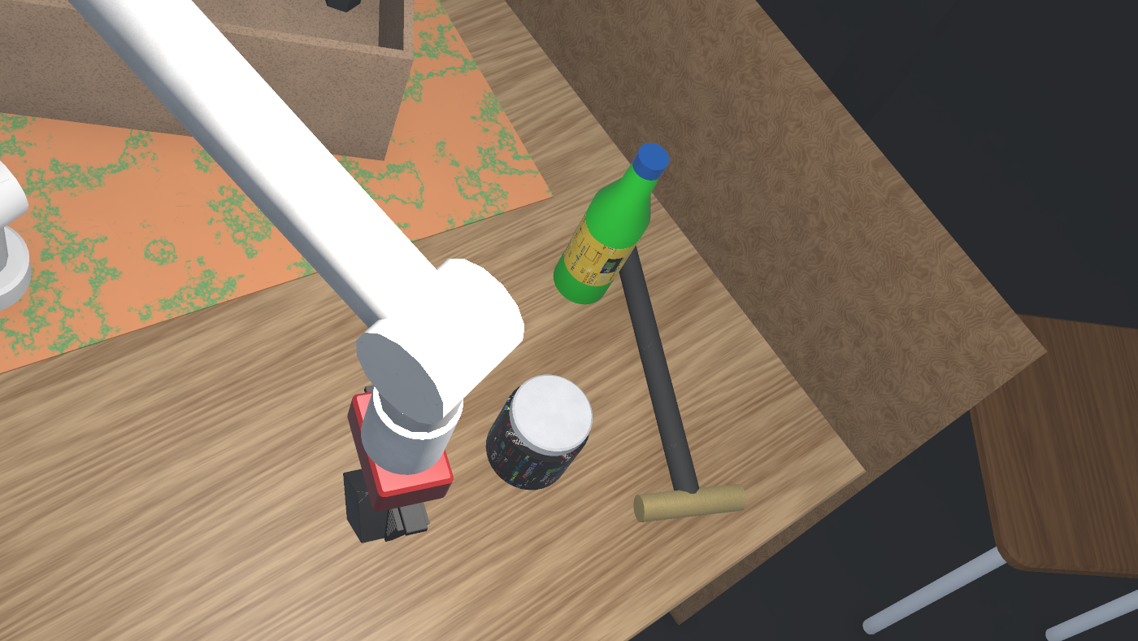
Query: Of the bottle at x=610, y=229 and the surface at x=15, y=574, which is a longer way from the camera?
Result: bottle at x=610, y=229
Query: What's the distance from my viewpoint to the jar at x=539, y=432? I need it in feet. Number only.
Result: 3.8
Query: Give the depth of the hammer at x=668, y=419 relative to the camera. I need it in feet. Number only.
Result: 4.3
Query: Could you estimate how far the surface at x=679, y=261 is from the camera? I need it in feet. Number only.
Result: 4.7
